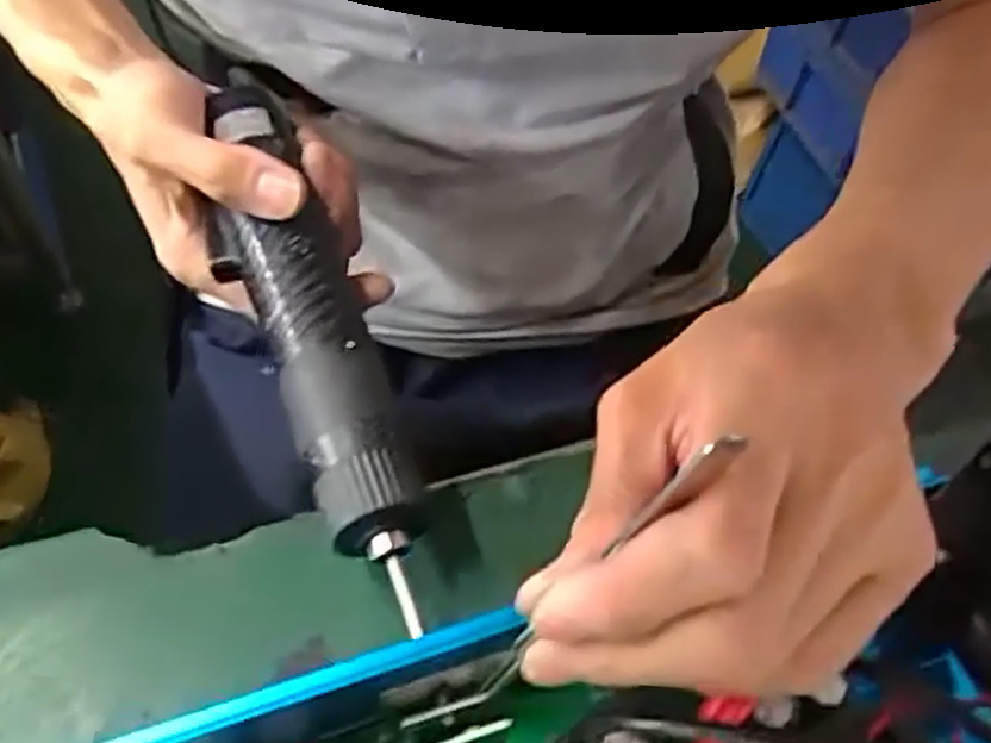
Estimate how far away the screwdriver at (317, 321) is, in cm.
30.4
